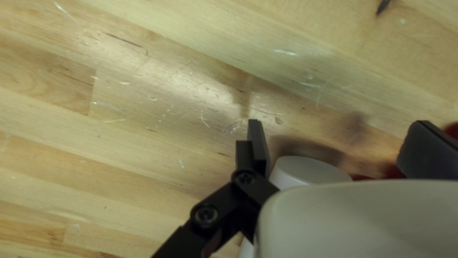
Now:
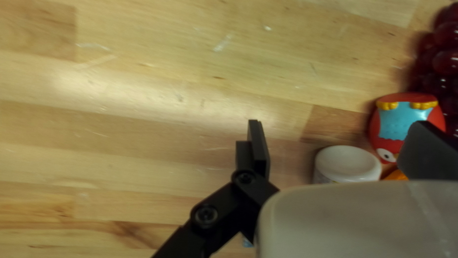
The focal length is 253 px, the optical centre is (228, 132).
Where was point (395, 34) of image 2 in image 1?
hidden
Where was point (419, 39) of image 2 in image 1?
hidden
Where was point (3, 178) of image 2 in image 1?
[3, 198]
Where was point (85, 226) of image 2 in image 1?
[72, 250]
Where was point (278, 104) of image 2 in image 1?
hidden
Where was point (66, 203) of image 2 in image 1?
[58, 229]
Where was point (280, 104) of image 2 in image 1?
hidden
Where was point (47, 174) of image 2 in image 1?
[45, 203]
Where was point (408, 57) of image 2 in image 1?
hidden
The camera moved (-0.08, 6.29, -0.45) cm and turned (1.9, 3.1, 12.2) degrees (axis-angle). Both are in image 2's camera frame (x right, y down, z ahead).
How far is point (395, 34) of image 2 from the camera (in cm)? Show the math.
Same point in image 1: hidden, so can't triangulate
Depth ≈ 19.2 cm
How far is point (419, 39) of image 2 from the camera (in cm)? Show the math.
Same point in image 1: hidden, so can't triangulate
Depth ≈ 19.6 cm
